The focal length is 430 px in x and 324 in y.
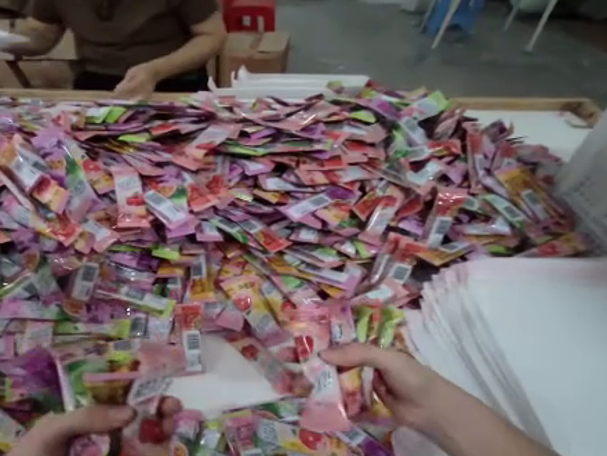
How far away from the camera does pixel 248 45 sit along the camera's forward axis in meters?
2.699

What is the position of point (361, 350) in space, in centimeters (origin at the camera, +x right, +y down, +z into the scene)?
(3.8, 11.8, 31.8)

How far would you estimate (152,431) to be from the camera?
23.4cm

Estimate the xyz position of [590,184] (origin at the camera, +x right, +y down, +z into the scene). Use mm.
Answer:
(351, -66, 671)

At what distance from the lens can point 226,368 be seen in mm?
479

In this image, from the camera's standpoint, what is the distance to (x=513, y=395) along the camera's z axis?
17.64 inches

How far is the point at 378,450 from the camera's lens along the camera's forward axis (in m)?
0.414

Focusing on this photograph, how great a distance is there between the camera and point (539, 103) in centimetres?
122.9

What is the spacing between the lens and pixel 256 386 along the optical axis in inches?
18.26

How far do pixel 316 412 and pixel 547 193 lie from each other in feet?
1.815

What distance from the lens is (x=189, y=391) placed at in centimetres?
44.7

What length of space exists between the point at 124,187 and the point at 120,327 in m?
0.214

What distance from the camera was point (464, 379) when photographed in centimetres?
48.2

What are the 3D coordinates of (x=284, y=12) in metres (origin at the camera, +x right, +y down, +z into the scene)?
(-0.303, -3.049, 5.151)
